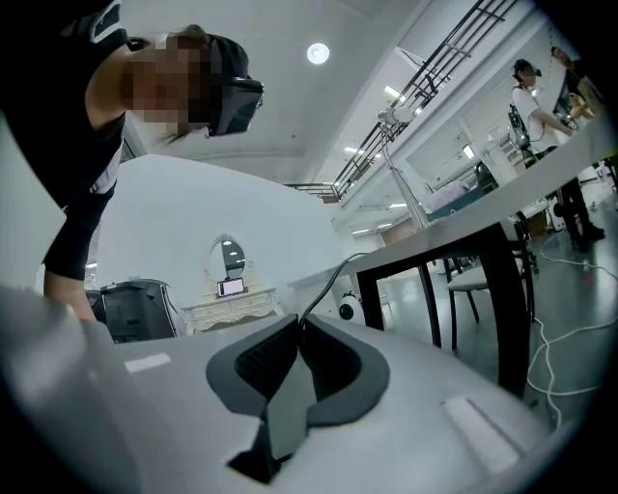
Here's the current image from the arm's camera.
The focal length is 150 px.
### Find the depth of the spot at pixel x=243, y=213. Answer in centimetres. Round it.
201 centimetres

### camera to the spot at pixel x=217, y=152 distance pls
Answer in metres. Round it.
4.66 metres

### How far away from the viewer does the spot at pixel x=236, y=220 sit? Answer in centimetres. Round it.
194 centimetres

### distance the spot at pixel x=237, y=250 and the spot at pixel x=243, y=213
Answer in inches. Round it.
22 inches

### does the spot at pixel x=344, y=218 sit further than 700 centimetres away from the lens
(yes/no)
no

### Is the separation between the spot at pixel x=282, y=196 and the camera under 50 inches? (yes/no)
no

